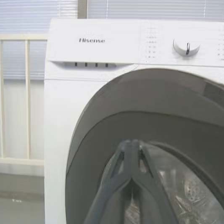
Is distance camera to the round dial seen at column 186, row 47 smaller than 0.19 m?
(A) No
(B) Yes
A
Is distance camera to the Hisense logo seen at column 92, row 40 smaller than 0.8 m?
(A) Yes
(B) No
A
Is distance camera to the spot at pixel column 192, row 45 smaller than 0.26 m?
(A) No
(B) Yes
A
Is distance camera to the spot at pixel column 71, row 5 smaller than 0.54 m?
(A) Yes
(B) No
B
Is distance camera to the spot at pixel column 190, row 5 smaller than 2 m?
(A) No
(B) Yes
B
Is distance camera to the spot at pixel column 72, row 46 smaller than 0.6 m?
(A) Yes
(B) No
A
